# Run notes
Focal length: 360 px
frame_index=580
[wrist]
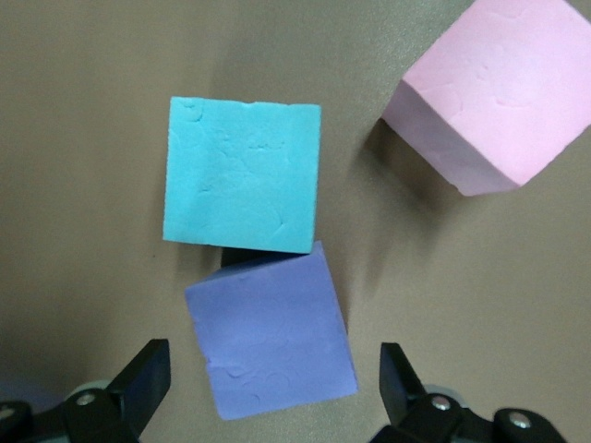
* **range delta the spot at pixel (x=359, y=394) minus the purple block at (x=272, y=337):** 58 mm
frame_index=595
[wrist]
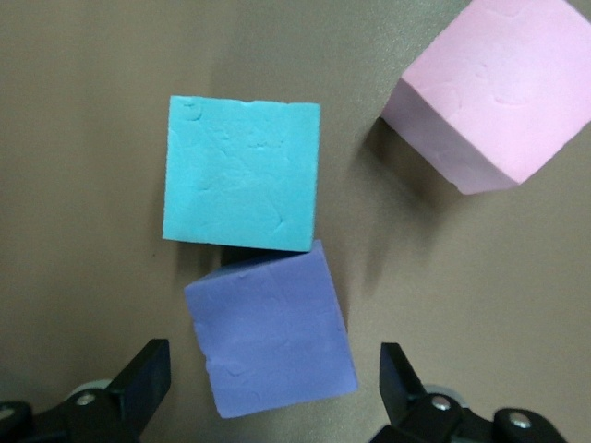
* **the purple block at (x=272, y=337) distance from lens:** 146 mm
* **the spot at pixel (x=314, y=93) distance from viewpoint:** 198 mm
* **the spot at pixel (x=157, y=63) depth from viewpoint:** 203 mm
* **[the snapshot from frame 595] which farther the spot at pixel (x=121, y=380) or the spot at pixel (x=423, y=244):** The spot at pixel (x=423, y=244)
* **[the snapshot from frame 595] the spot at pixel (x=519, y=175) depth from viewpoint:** 136 mm
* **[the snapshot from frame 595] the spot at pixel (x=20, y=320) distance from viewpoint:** 215 mm
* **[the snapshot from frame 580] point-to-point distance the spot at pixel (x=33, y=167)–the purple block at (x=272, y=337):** 179 mm
